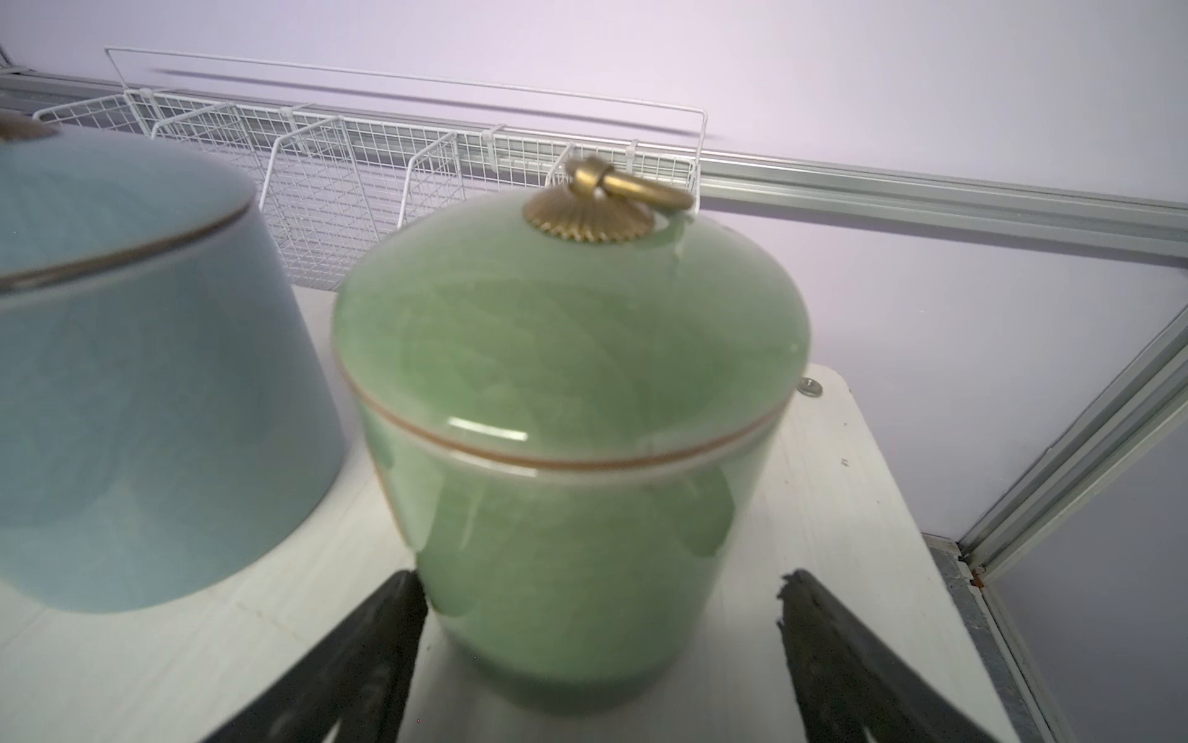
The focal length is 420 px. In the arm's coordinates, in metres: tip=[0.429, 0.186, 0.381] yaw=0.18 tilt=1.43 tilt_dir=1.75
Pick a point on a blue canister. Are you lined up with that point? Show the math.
Blue canister: pixel (129, 418)
Spot straight below the gripper: (595, 644)
Error right in the image ≈ -0.097 m
Error up in the image ≈ 0.013 m
Image right, in the arm's axes = (cos(yaw), sin(yaw)) = (cos(0.18), sin(0.18)) = (0.984, 0.179)
Image up, in the arm's axes = (-sin(yaw), cos(yaw)) = (-0.179, 0.984)
Move = error right × image right + error up × image up = -0.097 × (0.984, 0.179) + 0.013 × (-0.179, 0.984) = (-0.098, -0.005) m
New position = tip + move = (0.429, 0.186) + (-0.098, -0.005) = (0.331, 0.181) m
Length of the move = √((-0.098)² + (-0.005)²) = 0.098 m
Lined up (within 0.02 m)? 0.098 ≥ 0.02, so no
